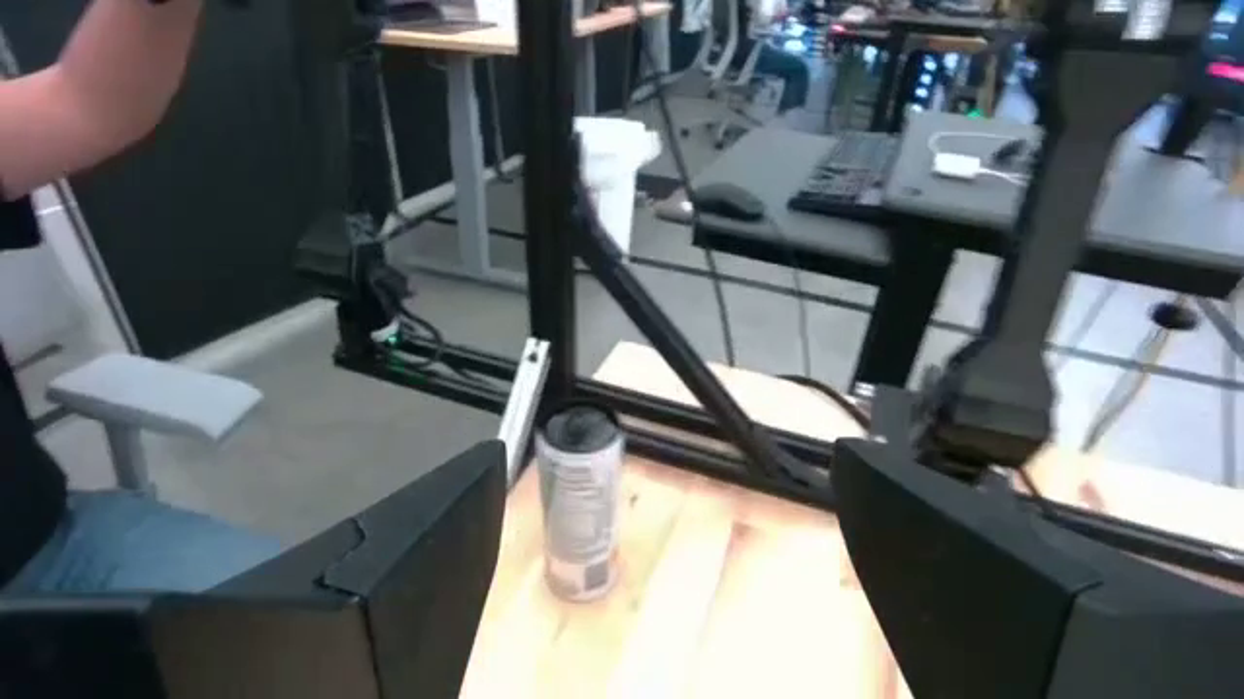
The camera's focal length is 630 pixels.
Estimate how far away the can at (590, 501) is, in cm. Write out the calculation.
Physical size ≈ 5.0 cm
Edges: (543, 501), (617, 501)
Apparent size = 617 - 543 = 74 px
Depth = focal length * physical size / apparent size = 630 * 5.0 / 74 = 42.6 cm
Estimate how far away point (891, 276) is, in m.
0.885
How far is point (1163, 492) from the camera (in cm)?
59.1
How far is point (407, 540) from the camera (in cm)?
6.8
